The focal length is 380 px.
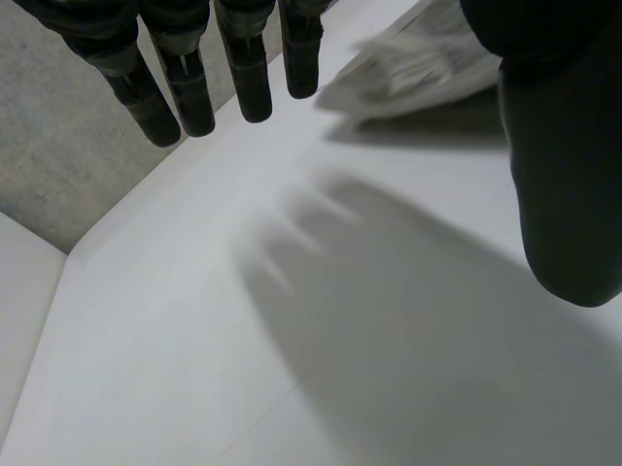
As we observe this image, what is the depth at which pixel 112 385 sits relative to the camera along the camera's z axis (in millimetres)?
258

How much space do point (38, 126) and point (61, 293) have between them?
0.803 ft

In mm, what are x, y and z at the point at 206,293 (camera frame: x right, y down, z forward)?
(-73, 40, 263)

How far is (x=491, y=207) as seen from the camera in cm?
17.4

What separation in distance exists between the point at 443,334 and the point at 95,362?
273 mm

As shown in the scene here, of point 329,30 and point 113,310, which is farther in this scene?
point 329,30

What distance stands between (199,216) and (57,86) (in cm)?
34.5

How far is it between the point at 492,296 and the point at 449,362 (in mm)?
31

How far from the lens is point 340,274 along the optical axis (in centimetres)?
19.9

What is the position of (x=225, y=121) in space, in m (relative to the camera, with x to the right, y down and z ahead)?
(-0.123, -0.164, 0.543)

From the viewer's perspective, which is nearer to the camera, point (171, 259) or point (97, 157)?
point (171, 259)

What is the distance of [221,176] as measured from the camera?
40.5 centimetres

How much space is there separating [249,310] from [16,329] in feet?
1.087

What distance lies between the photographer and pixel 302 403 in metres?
0.160

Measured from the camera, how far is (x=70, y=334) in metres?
0.366

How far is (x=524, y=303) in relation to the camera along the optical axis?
13.8cm

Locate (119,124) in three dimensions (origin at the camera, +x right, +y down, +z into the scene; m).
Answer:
(-0.290, -0.168, 0.570)

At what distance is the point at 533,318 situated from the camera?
13.2cm

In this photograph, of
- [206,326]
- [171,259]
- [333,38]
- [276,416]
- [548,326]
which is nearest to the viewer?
[548,326]

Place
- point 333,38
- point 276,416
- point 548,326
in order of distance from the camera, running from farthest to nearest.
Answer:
point 333,38
point 276,416
point 548,326

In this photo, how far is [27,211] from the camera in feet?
1.861

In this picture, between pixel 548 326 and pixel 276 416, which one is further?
pixel 276 416

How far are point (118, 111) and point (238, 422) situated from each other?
540 millimetres
